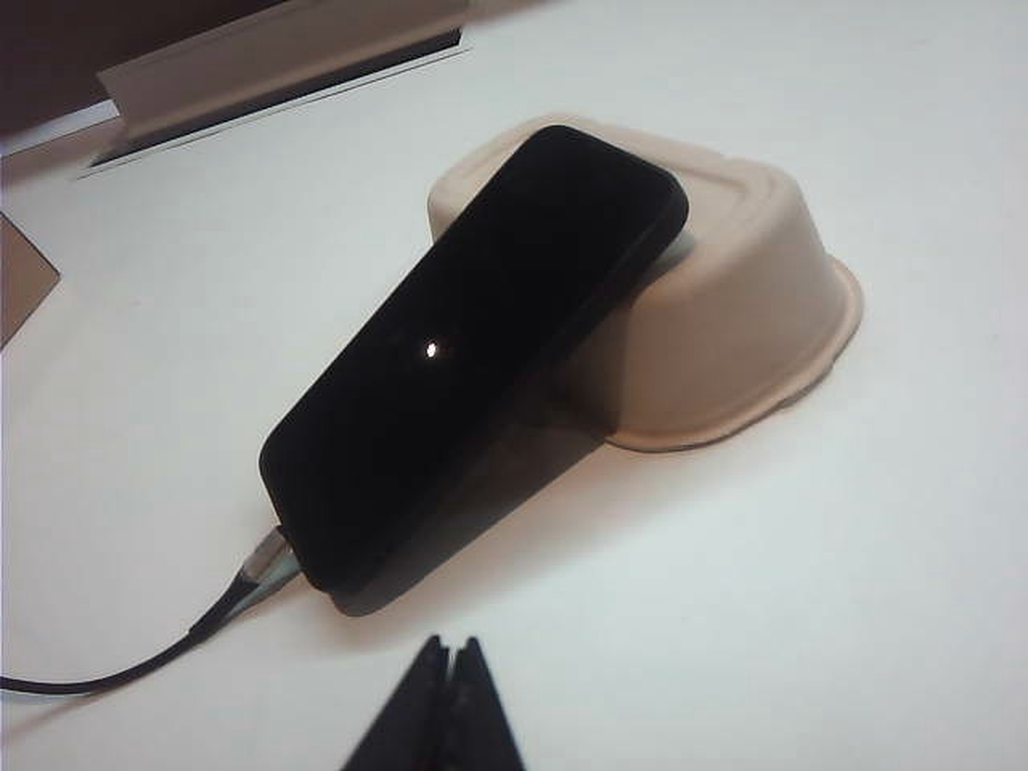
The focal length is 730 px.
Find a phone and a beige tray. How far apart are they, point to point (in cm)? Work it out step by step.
Phone: at (365, 461), depth ≈ 23.3 cm
Beige tray: at (744, 314), depth ≈ 22.6 cm
Offset in the image plane ≈ 12.7 cm
Depth offset = 23.3 − 22.6 = 0.7 cm
Total distance = √(offset in the image plane² + depth offset²) = √(12.7² + 0.7²) = 12.7 cm
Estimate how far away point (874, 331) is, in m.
0.247
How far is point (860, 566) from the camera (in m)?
0.192
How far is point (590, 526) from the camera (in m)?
0.228
